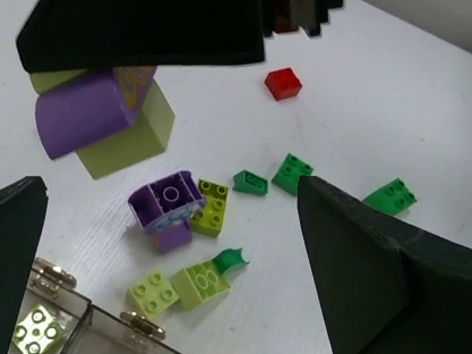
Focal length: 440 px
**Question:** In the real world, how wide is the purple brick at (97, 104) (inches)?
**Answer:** 0.8 in

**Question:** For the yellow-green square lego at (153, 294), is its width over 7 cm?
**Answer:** no

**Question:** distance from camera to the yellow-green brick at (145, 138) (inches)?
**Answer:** 6.2 in

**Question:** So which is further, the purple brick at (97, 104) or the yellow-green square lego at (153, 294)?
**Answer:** the yellow-green square lego

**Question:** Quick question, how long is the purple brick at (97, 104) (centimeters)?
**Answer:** 4.1 cm

